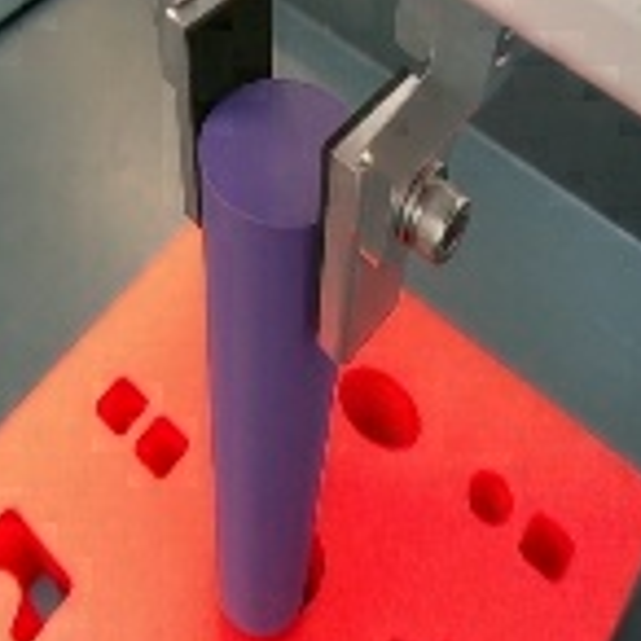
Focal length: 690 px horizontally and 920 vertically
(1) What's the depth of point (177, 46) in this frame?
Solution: Approximately 13.1 cm.
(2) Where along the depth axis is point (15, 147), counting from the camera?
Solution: The camera is 44.1 cm from point (15, 147).
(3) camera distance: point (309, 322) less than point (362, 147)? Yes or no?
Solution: no
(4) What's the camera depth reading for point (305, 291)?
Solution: Around 13.8 cm.
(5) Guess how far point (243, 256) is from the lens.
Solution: It's 13.1 cm away.
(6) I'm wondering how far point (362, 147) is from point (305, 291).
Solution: ~3.1 cm
